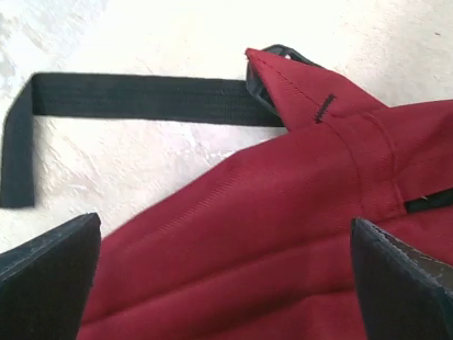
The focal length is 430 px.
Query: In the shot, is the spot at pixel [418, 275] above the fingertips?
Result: no
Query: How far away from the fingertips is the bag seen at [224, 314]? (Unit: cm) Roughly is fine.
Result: around 5 cm
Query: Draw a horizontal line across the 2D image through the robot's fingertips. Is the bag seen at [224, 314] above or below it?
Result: below
